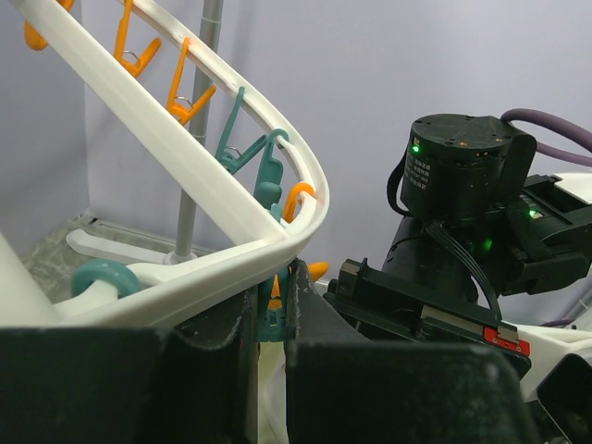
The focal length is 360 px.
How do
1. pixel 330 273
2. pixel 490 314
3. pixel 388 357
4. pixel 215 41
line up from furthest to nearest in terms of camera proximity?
pixel 330 273 > pixel 215 41 > pixel 490 314 > pixel 388 357

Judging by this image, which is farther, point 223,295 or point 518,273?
point 518,273

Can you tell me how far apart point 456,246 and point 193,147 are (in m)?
0.17

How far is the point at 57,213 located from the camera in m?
0.62

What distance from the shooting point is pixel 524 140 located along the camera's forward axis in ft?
0.70

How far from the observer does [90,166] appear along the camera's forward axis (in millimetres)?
671

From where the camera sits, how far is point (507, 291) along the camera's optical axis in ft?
0.81

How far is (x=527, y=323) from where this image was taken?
781mm

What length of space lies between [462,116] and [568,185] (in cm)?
11.5

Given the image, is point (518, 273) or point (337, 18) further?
point (337, 18)

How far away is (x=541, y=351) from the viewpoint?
0.559ft

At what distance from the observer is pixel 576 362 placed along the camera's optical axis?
0.542 ft

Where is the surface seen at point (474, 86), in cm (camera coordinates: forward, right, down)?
(54.8, 27.5, -21.1)

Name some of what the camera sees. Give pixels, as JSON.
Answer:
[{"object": "teal clip", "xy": [268, 319]}]

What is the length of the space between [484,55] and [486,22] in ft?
0.14

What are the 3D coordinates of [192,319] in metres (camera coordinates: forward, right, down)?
(0.088, -0.025, 0.023)

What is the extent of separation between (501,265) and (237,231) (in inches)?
8.08

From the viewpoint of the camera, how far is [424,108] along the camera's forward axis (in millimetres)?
572
